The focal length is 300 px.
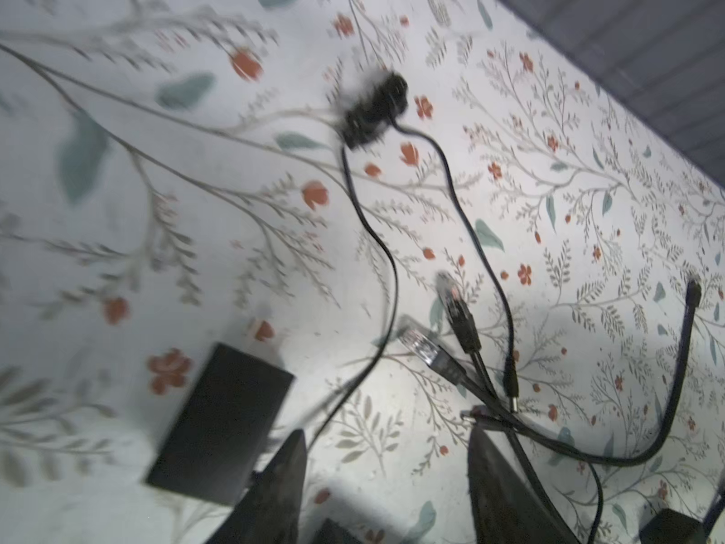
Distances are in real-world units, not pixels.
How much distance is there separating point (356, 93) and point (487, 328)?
0.565 feet

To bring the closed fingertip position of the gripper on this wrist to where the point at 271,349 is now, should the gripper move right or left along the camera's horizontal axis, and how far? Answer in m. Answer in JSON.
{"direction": "left", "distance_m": 0.051}

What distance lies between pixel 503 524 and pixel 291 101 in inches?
7.76

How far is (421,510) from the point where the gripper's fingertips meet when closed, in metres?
0.112

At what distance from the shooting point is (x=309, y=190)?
0.175 meters

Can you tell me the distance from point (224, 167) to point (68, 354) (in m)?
0.096

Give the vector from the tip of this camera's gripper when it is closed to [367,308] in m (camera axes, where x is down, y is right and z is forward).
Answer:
(-0.031, -0.003, 0.084)

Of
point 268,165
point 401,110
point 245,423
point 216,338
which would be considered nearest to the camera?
point 245,423

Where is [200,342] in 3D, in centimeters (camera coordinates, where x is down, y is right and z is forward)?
(3.0, -7.2, 14.4)

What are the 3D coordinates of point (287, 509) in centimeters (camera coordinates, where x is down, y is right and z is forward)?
(5.7, -1.9, 8.0)

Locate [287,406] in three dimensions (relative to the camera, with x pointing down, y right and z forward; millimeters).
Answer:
(62, -36, 154)

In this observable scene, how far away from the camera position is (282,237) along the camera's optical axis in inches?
6.52

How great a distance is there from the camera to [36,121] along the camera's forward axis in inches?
5.31

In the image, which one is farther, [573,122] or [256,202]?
[573,122]

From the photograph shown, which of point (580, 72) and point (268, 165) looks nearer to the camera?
point (268, 165)

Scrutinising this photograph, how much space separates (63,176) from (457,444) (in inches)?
9.21

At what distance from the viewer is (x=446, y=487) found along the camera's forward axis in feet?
0.590

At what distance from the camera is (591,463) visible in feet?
0.750

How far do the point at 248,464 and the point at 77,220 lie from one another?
0.116 metres

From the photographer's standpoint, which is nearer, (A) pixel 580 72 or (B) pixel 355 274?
(B) pixel 355 274

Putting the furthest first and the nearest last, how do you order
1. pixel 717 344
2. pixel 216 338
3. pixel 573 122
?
pixel 717 344 → pixel 573 122 → pixel 216 338

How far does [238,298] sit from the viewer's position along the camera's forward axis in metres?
0.153

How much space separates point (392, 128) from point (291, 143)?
2.79 inches

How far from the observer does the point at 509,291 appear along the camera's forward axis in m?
0.225

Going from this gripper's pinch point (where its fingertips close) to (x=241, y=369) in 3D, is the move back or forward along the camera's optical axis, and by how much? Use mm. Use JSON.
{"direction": "forward", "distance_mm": 32}

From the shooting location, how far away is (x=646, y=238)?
1.053 ft

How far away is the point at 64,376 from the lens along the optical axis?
126mm
